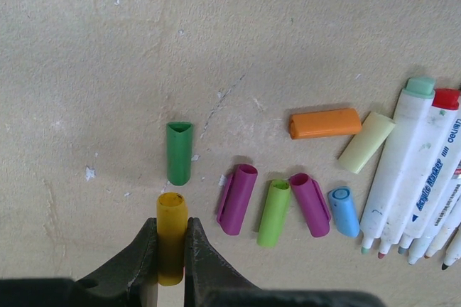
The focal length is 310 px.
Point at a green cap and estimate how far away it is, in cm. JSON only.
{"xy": [279, 191], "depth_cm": 16.1}
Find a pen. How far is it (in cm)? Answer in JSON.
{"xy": [427, 158], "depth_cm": 15.1}
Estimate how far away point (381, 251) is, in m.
0.194
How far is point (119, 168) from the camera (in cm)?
16.0
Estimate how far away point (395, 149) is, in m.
0.151
